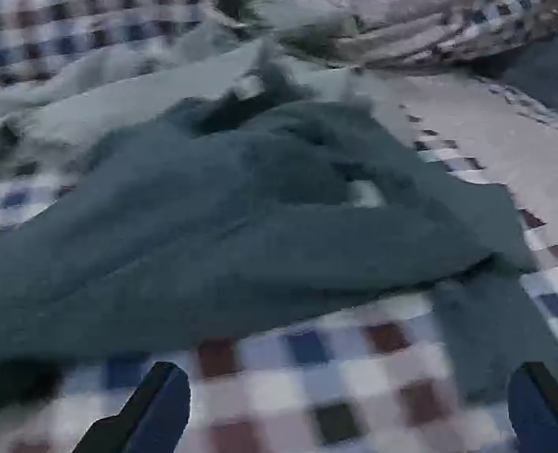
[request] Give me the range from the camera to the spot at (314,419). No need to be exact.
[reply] approximately 0.22 m
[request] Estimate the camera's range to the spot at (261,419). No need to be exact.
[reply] approximately 0.21 m
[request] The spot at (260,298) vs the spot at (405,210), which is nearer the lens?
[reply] the spot at (260,298)
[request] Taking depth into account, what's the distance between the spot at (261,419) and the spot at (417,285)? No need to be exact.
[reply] approximately 0.15 m
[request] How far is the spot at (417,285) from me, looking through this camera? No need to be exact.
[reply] approximately 0.31 m
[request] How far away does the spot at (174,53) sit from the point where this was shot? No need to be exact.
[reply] approximately 0.52 m
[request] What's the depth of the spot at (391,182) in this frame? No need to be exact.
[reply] approximately 0.35 m
